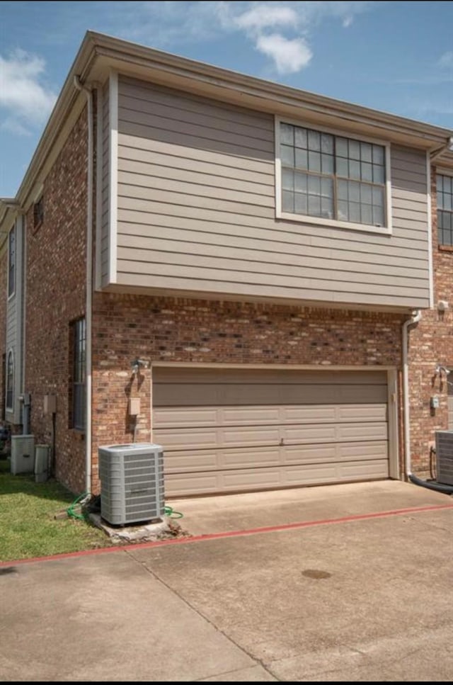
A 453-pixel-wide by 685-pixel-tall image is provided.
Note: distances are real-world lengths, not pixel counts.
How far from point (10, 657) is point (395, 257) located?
856cm

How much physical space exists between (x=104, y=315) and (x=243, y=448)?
3.23m

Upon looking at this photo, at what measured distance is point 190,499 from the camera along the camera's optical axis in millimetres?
9375

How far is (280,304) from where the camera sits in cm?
996

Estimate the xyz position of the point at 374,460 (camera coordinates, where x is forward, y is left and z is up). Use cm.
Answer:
(1101, -275, -218)

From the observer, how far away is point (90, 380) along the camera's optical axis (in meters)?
8.45

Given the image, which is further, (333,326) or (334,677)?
(333,326)

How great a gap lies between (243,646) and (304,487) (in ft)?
20.2

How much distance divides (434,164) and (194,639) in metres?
10.2

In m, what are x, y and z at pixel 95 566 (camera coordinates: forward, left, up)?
(6.23, 1.37, -2.35)

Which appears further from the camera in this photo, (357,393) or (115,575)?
(357,393)

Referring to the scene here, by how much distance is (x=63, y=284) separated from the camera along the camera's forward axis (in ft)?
35.0

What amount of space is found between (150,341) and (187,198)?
7.17 feet

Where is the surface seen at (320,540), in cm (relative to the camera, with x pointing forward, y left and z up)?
(734, -117, -245)

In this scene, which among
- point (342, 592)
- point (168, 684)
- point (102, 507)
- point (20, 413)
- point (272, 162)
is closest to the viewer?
point (168, 684)

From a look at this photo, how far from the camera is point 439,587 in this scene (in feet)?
18.7

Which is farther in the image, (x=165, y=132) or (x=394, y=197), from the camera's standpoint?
(x=394, y=197)

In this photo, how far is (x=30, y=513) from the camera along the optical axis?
8266mm

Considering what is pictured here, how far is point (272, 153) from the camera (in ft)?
31.2

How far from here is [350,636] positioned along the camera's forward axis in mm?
4531

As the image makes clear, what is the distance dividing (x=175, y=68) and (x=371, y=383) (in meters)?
6.37

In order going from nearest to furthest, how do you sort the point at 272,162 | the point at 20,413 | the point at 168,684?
1. the point at 168,684
2. the point at 272,162
3. the point at 20,413

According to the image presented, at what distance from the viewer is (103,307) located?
8.66 metres
